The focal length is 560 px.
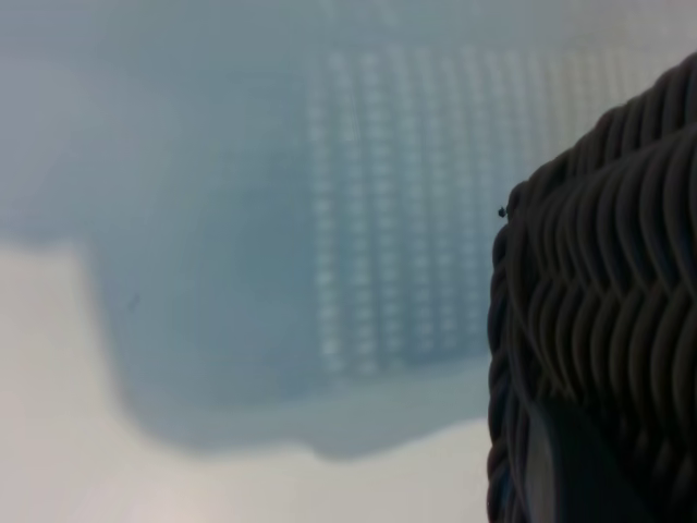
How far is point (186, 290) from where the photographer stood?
0.14 metres

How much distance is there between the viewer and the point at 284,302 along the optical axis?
0.507ft

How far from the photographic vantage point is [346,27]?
0.523 feet

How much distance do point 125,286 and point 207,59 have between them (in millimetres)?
60

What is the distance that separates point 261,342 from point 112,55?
8.0 centimetres

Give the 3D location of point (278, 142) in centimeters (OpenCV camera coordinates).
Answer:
(-2.1, -2.8, 15.1)

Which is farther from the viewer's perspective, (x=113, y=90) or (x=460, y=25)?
(x=460, y=25)

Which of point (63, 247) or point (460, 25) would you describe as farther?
point (460, 25)

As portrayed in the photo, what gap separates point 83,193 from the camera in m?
0.13

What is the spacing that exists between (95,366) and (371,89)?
0.10 meters

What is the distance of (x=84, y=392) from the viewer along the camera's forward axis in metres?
0.13

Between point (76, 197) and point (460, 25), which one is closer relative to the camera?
point (76, 197)

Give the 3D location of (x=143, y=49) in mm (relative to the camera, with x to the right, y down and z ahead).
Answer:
(-51, -47, 136)

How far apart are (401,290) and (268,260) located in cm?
4.2

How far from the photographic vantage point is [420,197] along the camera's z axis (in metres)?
0.17

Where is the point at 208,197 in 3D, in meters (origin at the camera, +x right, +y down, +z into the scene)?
(-0.037, -0.013, 0.143)

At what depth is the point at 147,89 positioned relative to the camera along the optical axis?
137 millimetres

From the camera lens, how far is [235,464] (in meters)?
0.15

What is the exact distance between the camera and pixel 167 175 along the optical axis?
13.9cm

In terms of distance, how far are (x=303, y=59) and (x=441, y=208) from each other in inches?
2.37

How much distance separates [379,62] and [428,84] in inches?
0.69
